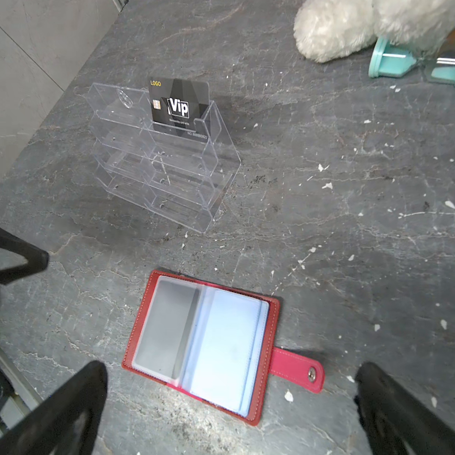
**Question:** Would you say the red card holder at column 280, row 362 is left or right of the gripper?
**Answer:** right

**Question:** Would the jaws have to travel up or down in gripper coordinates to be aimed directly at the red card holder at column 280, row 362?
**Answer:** down

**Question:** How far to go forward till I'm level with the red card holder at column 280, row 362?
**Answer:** 97 millimetres

